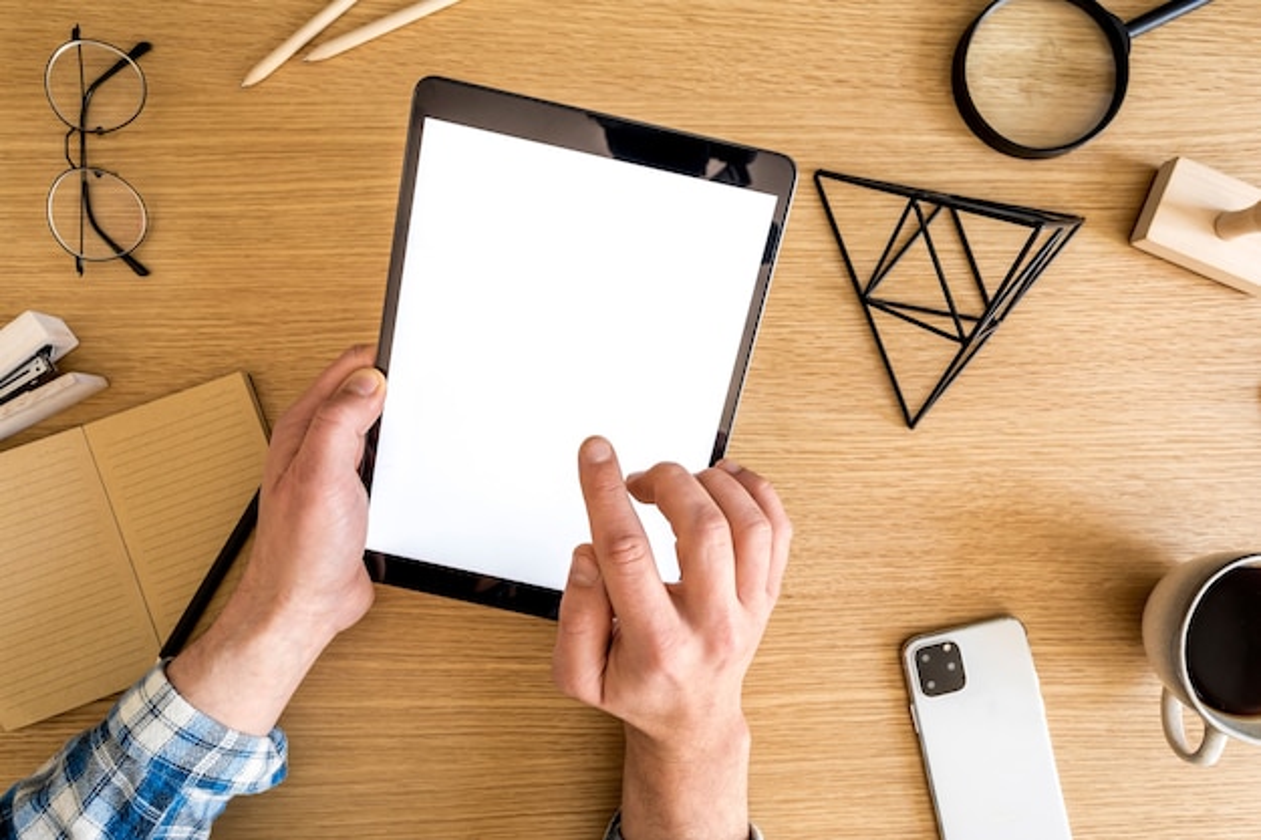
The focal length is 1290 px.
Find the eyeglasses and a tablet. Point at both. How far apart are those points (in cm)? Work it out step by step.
Eyeglasses: at (83, 186), depth ≈ 66.2 cm
Tablet: at (552, 329), depth ≈ 62.9 cm
Gap in the image plane ≈ 25.4 cm
Depth gap = 66.2 - 62.9 = 3.3 cm
Distance = √(gap in the image plane² + depth gap²) = √(25.4² + 3.3²) = 25.6 cm
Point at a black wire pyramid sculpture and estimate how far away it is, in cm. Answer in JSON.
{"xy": [935, 272], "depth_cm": 68.8}
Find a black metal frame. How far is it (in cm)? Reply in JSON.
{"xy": [951, 313], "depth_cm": 66.8}
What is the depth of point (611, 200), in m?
0.613
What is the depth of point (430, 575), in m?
0.649
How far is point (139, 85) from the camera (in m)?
0.665
